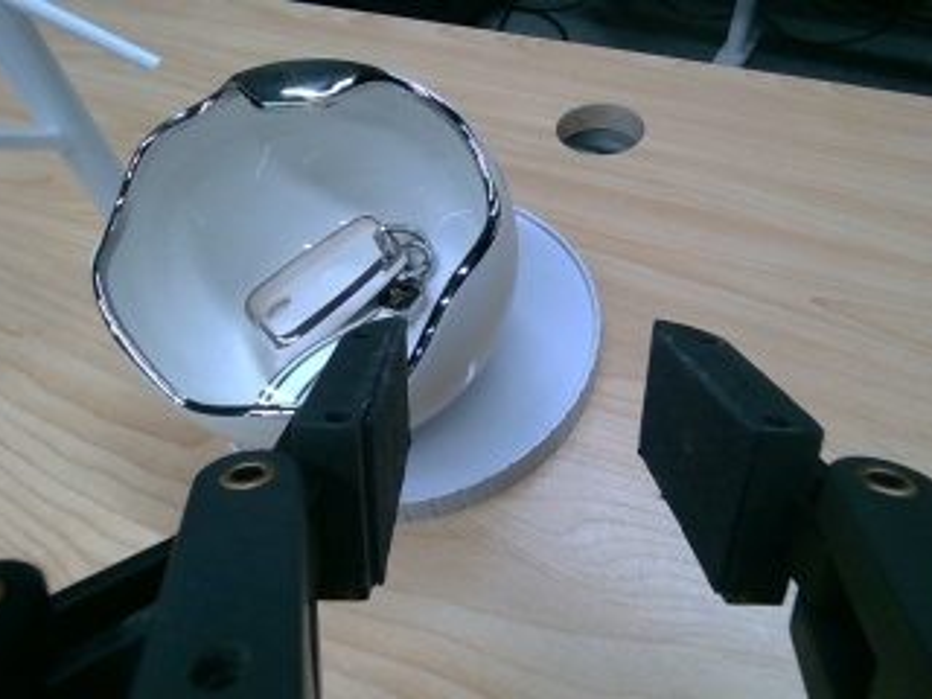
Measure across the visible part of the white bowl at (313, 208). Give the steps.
Physical size ≈ 13.2 cm
Edges: (93, 278), (514, 221)
Size in the image = √((514 - 93)² + (278 - 221)²) = 425 px
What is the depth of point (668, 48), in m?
1.488
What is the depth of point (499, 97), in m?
0.387
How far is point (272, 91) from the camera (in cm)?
19.7
